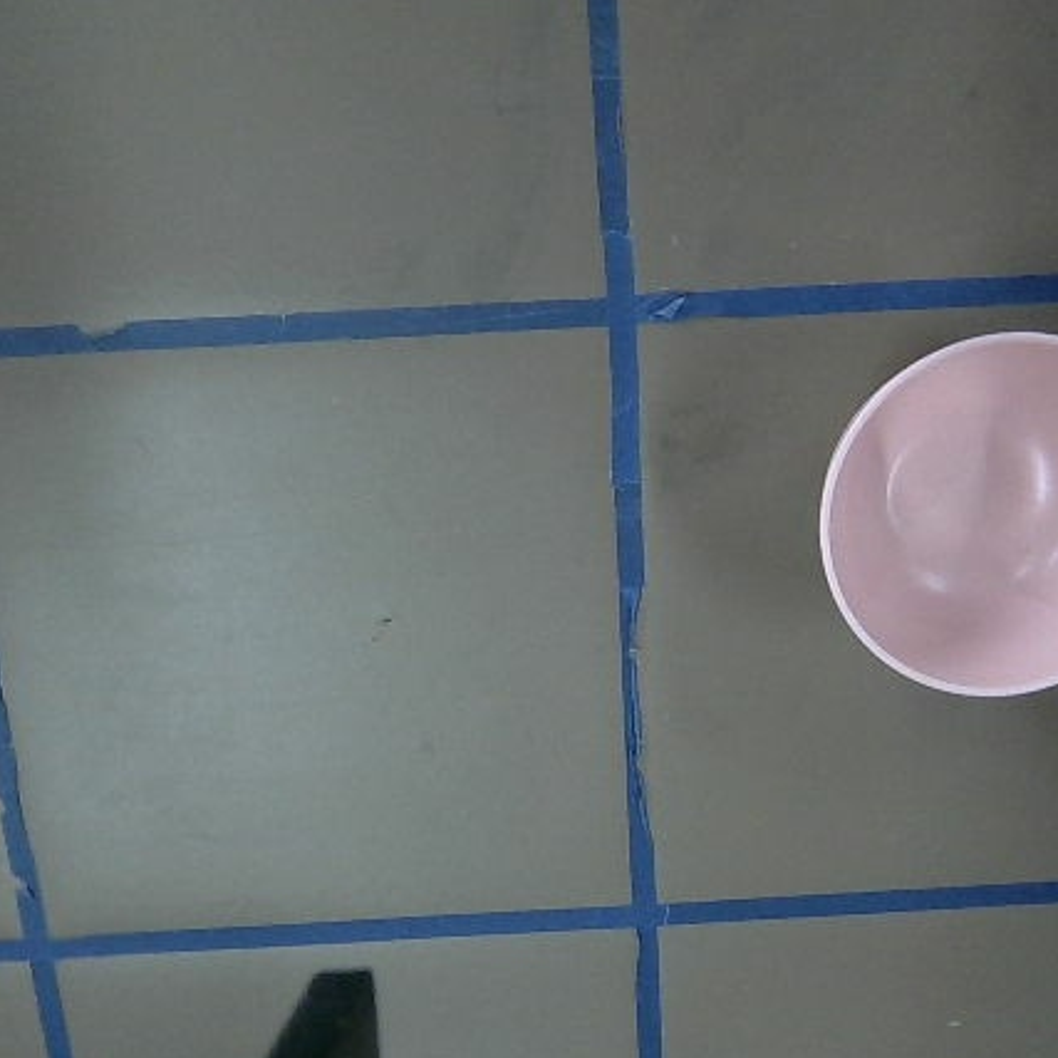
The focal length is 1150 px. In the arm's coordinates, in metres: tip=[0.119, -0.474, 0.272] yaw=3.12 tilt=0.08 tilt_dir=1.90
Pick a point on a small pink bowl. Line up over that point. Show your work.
Small pink bowl: at (1004, 514)
Where the gripper would land: (650, 599)
Gap right in the image ≈ 0.130 m
Gap up in the image ≈ 0.029 m
Image right, in the arm's axes = (cos(yaw), sin(yaw)) = (cos(3.12), sin(3.12)) = (-1.000, 0.022)
Image up, in the arm's axes = (-sin(yaw), cos(yaw)) = (-0.022, -1.000)
Move = gap right · image right + gap up · image up = 0.130 · (-1.000, 0.022) + 0.029 · (-0.022, -1.000) = (-0.131, -0.026) m
Target = tip + move = (0.119, -0.474) + (-0.131, -0.026) = (-0.012, -0.500) m
Length of the move = √((-0.131)² + (-0.026)²) = 0.134 m
Lined up before the move (within 0.02 m)? 0.134 ≥ 0.02, so no
